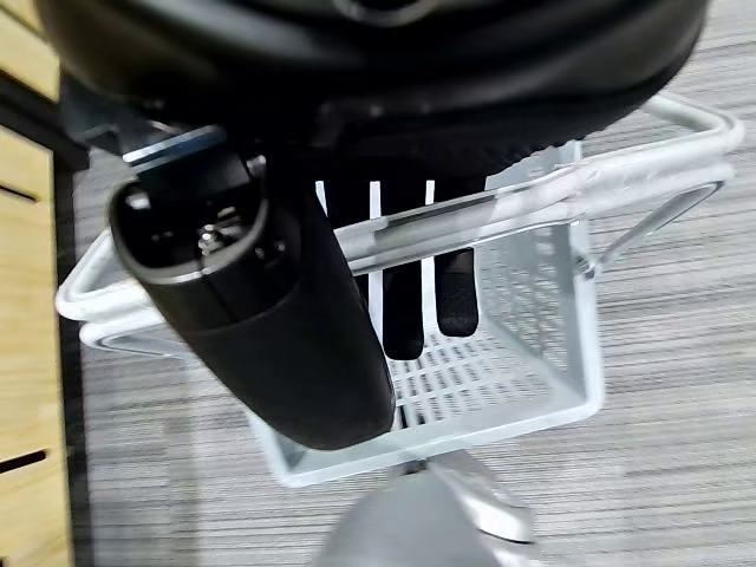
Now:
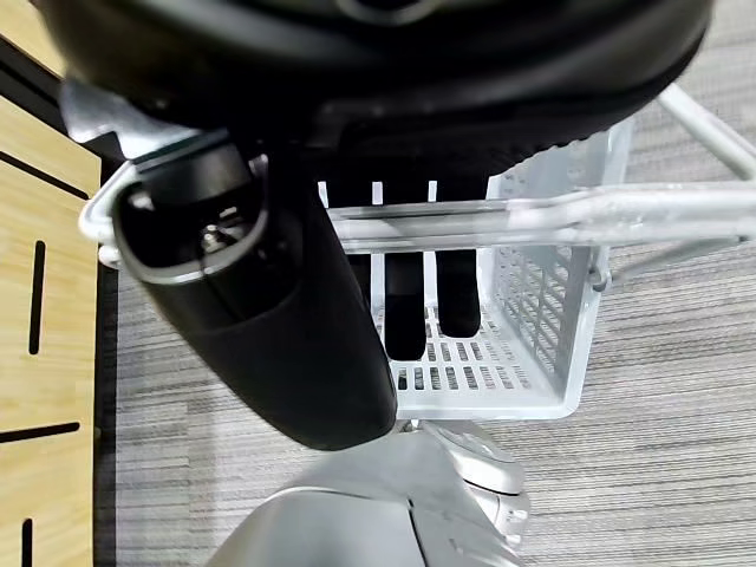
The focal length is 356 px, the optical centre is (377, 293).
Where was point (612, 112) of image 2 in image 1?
on the gripper
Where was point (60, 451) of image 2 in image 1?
[30, 483]
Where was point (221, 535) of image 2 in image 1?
[207, 555]
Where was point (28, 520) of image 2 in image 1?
[4, 557]
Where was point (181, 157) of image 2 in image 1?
on the gripper
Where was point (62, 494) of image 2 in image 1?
[34, 527]
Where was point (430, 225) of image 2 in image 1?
moved
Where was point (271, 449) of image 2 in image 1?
[256, 470]
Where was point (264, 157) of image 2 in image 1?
on the gripper
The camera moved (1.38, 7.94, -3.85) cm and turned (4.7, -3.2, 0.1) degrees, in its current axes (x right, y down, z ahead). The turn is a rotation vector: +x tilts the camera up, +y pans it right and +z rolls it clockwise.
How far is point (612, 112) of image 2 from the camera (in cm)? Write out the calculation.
Match in image 1: it moves with the camera, so can't triangulate
Estimated depth ≈ 6.3 cm
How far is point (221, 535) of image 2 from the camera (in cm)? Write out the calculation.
Match in image 1: (207, 555)
Lens distortion: small
With the camera's turn undone = (207, 555) rotated by (-4.7, 3.2, -0.1) degrees = (221, 596)
Parallax in y = 596 - 535 = 61 px
Pixels from centre = 596 - 293 = 303 px
Depth = (focal length * move down - pixels from centre * move ahead) / parallax = (356 * 7.94 - 303 * (-3.85)) / 61 = (2826.64 - (-1166.55)) / 61 = 3993.19 / 61 = 65.5 cm
